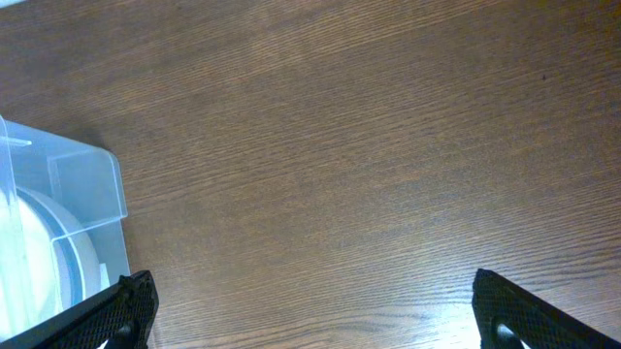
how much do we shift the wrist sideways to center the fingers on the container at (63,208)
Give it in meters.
0.233 left
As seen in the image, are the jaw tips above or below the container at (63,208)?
below
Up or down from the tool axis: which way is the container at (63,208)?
down
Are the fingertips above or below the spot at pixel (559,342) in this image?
above
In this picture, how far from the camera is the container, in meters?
0.296
